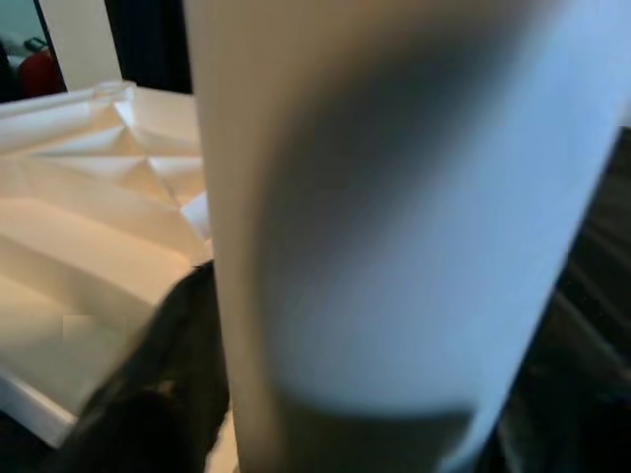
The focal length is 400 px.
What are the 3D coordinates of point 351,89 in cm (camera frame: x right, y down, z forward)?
(0.4, -1.7, 4.7)

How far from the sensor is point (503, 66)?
46 mm

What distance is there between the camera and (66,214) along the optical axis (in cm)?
25.5

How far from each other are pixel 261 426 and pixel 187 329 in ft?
0.06

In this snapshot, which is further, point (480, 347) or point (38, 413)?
point (38, 413)

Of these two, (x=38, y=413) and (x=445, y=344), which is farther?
(x=38, y=413)

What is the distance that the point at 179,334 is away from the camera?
0.06m

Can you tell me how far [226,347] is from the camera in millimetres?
62

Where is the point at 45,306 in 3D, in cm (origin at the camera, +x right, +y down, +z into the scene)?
(-12.5, 3.6, 18.6)

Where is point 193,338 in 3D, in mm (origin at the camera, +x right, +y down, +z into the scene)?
(-19, 17, 63)

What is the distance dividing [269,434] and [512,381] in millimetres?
37

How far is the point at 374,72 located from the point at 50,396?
0.510ft

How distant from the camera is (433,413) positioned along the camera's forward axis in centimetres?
5.7

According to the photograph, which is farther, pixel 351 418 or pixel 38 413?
pixel 38 413

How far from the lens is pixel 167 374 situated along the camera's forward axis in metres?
0.06

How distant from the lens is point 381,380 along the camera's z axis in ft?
0.18

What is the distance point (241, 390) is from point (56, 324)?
0.15 meters

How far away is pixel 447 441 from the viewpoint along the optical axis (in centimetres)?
5.9

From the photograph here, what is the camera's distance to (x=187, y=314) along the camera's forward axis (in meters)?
0.07

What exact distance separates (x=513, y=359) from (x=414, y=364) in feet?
0.05

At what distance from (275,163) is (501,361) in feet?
0.14
